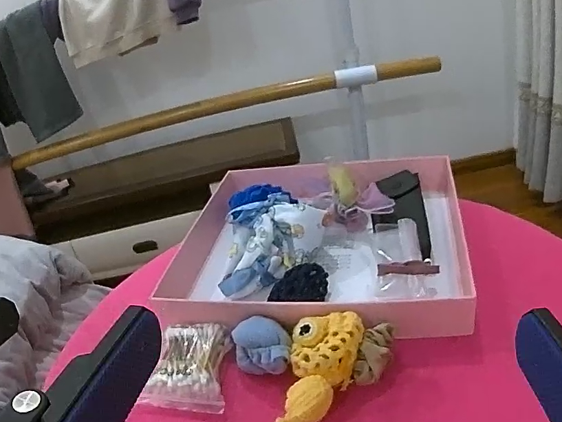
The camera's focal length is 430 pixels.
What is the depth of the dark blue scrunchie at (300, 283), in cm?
40.6
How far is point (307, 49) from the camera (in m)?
1.541
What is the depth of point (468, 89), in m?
1.752
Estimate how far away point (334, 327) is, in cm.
30.9
